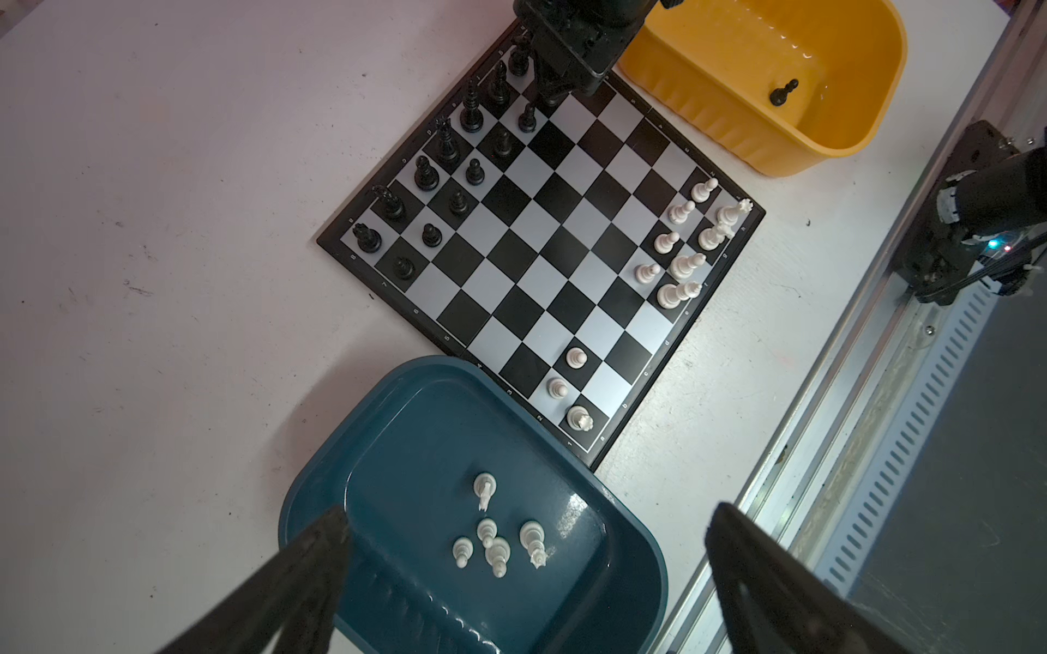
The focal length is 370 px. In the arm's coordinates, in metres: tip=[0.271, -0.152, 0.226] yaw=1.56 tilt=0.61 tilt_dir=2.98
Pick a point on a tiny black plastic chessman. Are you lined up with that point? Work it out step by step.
Tiny black plastic chessman: pixel (470, 119)
Spot straight below the gripper: (493, 424)
Offset right in the image ≈ -0.023 m
Offset up in the image ≈ 0.236 m
Image right, in the arm's axes = (cos(yaw), sin(yaw)) = (cos(1.56), sin(1.56)) = (0.011, 1.000)
Image up, in the arm's axes = (-sin(yaw), cos(yaw)) = (-1.000, 0.011)
Move = offset right × image right + offset up × image up = -0.023 × (0.011, 1.000) + 0.236 × (-1.000, 0.011) = (-0.236, -0.020) m
Goal = tip + move = (0.271, -0.152) + (-0.236, -0.020) = (0.035, -0.172) m
Length of the move = √((-0.236)² + (-0.020)²) = 0.237 m
Lined up (within 0.02 m)? 0.237 ≥ 0.02, so no
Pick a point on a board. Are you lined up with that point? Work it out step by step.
Board: pixel (525, 287)
Spot straight below the gripper: (493, 424)
Offset right in the image ≈ 0.025 m
Offset up in the image ≈ 0.106 m
Image right, in the arm's axes = (cos(yaw), sin(yaw)) = (cos(1.56), sin(1.56)) = (0.011, 1.000)
Image up, in the arm's axes = (-sin(yaw), cos(yaw)) = (-1.000, 0.011)
Move = offset right × image right + offset up × image up = 0.025 × (0.011, 1.000) + 0.106 × (-1.000, 0.011) = (-0.106, 0.026) m
Goal = tip + move = (0.271, -0.152) + (-0.106, 0.026) = (0.165, -0.126) m
Length of the move = √((-0.106)² + 0.026²) = 0.109 m
Lined up (within 0.02 m)? 0.109 ≥ 0.02, so no
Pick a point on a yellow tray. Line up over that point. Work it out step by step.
Yellow tray: pixel (714, 53)
Spot straight below the gripper: (493, 424)
Offset right in the image ≈ 0.217 m
Offset up in the image ≈ 0.337 m
Image right, in the arm's axes = (cos(yaw), sin(yaw)) = (cos(1.56), sin(1.56)) = (0.011, 1.000)
Image up, in the arm's axes = (-sin(yaw), cos(yaw)) = (-1.000, 0.011)
Move = offset right × image right + offset up × image up = 0.217 × (0.011, 1.000) + 0.337 × (-1.000, 0.011) = (-0.335, 0.221) m
Goal = tip + move = (0.271, -0.152) + (-0.335, 0.221) = (-0.064, 0.069) m
Length of the move = √((-0.335)² + 0.221²) = 0.401 m
Already lined up (within 0.02 m)? 0.401 ≥ 0.02, so no
